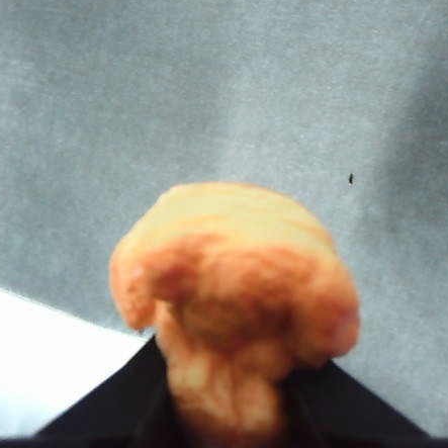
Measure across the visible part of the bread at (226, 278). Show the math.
True size ≈ 4.5 cm
Edge pixels: (172, 186), (284, 374)
Size in pixels = √((284 − 172)² + (374 − 186)²) = 219 px
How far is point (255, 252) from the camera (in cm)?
8.0
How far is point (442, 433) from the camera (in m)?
0.24
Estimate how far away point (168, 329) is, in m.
0.09
